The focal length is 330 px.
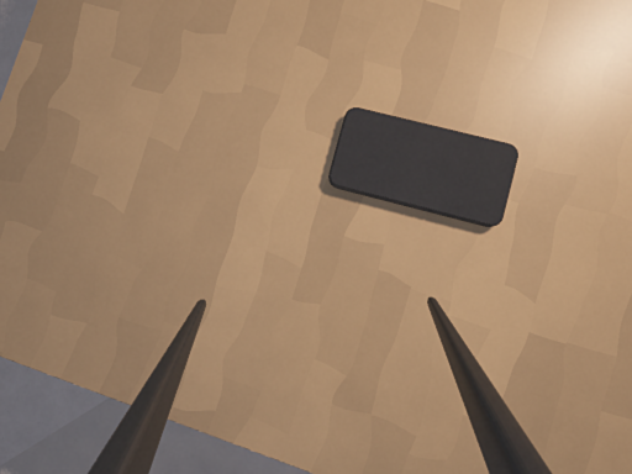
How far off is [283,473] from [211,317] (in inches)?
19.96

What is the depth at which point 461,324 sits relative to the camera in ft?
0.90

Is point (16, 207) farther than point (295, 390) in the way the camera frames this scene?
Yes

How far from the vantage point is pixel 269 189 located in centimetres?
29.0

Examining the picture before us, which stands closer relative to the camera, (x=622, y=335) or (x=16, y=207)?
(x=622, y=335)

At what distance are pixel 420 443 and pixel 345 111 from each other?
0.28 metres

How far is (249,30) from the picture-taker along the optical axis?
299 millimetres

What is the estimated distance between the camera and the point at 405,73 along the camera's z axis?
289mm

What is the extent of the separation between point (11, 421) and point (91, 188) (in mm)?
1024

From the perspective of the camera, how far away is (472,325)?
274 millimetres

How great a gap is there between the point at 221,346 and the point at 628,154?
37.4 centimetres

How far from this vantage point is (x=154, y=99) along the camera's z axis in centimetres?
30.0

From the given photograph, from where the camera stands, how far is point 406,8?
293 mm

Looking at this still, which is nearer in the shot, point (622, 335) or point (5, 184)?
point (622, 335)

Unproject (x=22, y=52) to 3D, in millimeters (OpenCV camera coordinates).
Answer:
(-272, -171, 310)

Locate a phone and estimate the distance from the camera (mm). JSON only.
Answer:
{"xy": [424, 167], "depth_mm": 275}

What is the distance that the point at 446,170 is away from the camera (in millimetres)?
274

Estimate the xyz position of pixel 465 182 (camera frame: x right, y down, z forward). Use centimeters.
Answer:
(12.2, -4.5, 27.3)
